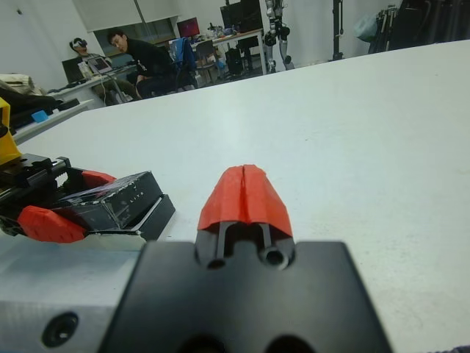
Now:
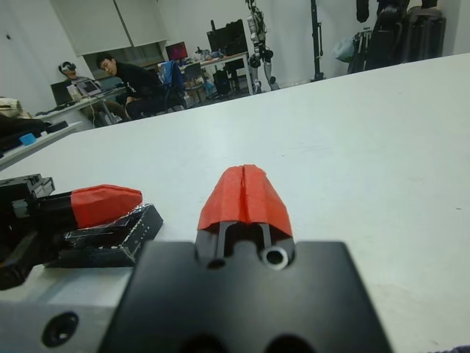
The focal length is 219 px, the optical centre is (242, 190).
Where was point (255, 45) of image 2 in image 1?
[271, 21]
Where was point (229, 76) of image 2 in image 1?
[242, 54]
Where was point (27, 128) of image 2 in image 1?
[39, 105]
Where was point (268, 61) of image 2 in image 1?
[284, 39]
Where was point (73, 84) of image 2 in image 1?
[84, 62]
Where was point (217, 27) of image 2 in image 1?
[231, 2]
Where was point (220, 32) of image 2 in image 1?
[234, 7]
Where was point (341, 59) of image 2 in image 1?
[363, 39]
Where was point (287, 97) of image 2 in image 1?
[304, 78]
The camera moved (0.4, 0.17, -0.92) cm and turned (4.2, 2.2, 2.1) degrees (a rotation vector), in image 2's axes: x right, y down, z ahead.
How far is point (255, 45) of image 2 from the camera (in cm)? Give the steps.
In image 1: (271, 21)
Lens distortion: small
Corrected for the turn = (271, 21) rotated by (-4.2, -2.2, -2.1) degrees = (256, 45)
Parallax in x = 256 − 255 = 1 px, too small to triangulate
Estimated depth ≈ 264.8 cm
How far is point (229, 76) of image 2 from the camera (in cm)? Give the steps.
In image 1: (242, 54)
Lens distortion: small
Corrected for the turn = (242, 54) rotated by (-4.2, -2.2, -2.1) degrees = (229, 75)
Parallax in y = 75 − 76 = -1 px, too small to triangulate
Estimated depth ≈ 419.1 cm
